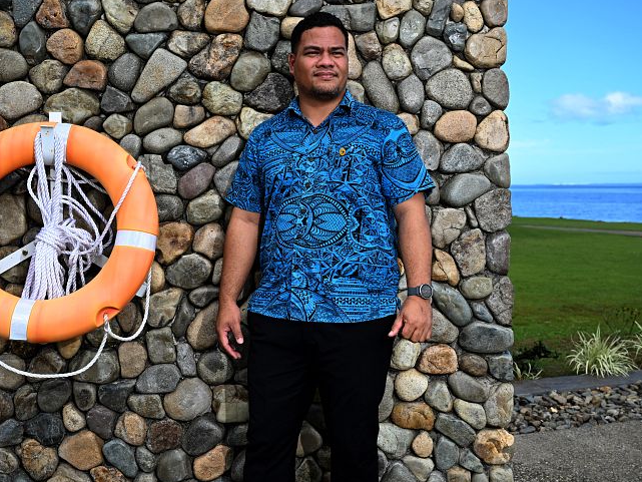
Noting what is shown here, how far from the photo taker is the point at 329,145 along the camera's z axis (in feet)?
6.70

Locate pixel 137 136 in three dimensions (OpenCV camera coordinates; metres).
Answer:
(-0.66, -0.38, 2.26)

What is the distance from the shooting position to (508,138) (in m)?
2.41

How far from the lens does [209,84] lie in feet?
7.41

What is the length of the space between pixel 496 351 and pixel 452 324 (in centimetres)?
20

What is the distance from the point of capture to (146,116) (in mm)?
2246

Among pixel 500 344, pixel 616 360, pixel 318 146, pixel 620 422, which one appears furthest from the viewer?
pixel 616 360

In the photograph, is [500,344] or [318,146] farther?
[500,344]

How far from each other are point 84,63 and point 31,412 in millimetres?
1278

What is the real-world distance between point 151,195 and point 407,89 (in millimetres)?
998

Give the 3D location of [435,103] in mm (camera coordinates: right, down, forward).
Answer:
(419, -505, 2353)

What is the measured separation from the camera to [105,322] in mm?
2134

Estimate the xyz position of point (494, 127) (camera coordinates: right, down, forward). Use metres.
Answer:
(0.64, -0.42, 2.39)

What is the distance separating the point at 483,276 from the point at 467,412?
52cm

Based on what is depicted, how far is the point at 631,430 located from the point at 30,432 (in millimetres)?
2930

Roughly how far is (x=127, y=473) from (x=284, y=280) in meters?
1.00

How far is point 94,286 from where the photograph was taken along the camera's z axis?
2116 millimetres

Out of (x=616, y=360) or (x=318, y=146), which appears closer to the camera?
(x=318, y=146)

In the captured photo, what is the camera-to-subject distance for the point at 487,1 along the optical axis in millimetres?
2363

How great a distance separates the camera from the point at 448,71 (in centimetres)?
236

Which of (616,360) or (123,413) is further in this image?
(616,360)

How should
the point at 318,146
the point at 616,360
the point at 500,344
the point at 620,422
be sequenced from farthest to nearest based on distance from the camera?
the point at 616,360, the point at 620,422, the point at 500,344, the point at 318,146

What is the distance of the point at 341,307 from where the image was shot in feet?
6.46
